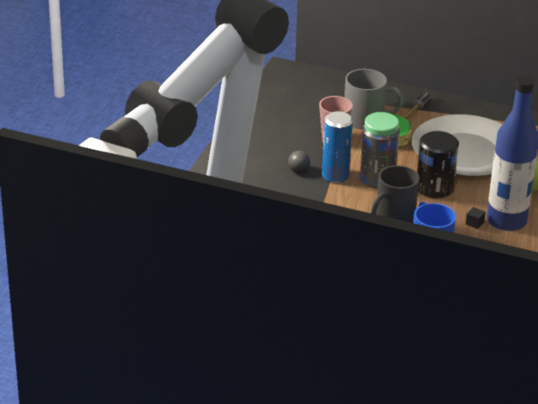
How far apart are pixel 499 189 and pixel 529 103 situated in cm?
18.0

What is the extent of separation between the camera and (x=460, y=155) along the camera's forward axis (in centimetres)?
321.3

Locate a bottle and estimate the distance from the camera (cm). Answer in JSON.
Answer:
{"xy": [514, 163], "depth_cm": 293.3}

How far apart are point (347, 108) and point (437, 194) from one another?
0.891ft

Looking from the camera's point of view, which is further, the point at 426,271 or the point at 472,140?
the point at 472,140

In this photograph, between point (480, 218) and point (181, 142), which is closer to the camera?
point (181, 142)

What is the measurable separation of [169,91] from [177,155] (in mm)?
1676

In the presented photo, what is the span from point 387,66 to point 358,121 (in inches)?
16.19

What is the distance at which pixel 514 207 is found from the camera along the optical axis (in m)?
2.988

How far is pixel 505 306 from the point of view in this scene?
2.186 meters

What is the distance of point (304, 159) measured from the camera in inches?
123.31

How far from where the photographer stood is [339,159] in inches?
121.85

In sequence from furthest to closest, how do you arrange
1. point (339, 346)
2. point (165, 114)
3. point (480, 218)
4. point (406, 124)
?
point (406, 124) > point (480, 218) > point (165, 114) > point (339, 346)

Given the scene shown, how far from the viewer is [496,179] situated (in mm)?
2975

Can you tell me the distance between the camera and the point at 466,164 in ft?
10.457

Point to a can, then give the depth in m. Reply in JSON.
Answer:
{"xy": [437, 164], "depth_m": 3.049}

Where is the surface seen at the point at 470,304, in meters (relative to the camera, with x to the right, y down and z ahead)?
(0.272, 0.138, 2.204)

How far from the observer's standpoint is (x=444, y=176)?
120.69 inches

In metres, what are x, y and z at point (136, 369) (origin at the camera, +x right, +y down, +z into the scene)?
(-0.203, 0.256, 2.501)
